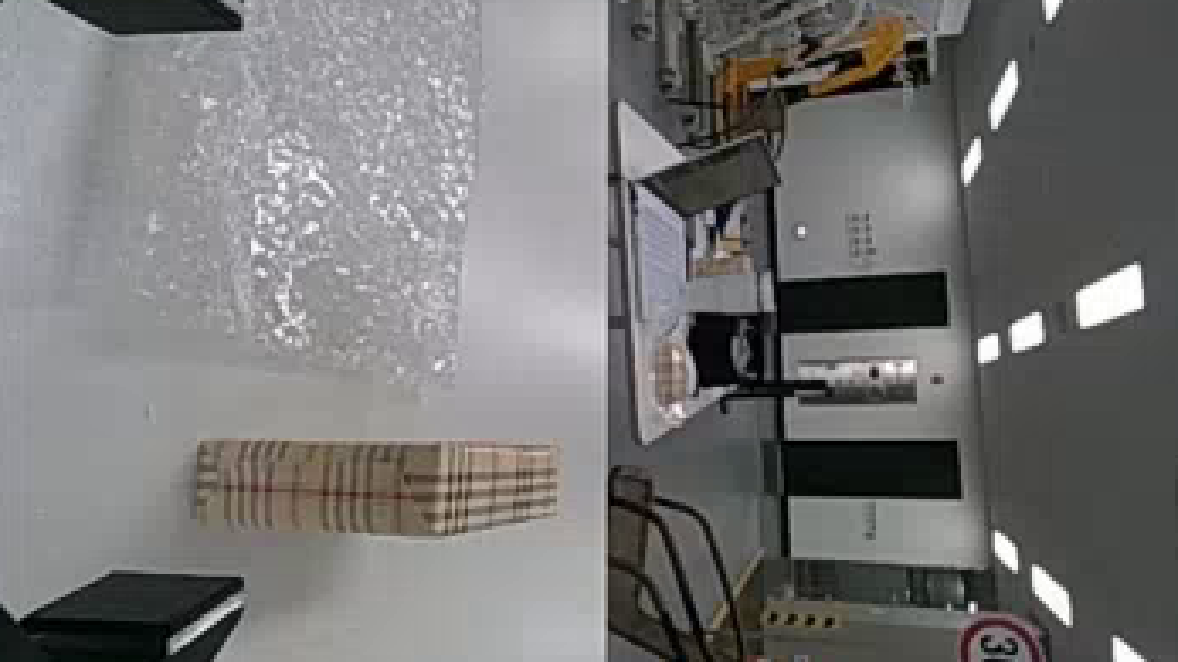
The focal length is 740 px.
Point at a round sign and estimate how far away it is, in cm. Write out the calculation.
Position in the image: (996, 650)
Endpoints: (959, 658), (1043, 658)
Size in pixels = 1043 - 959 = 84 px
True size ≈ 45.6 cm
Depth = focal length × true size / size in pixels = 740 × 45.6 / 84 = 401.7 cm
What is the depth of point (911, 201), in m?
8.251
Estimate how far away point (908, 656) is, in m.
7.253
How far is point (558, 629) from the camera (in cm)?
58.9
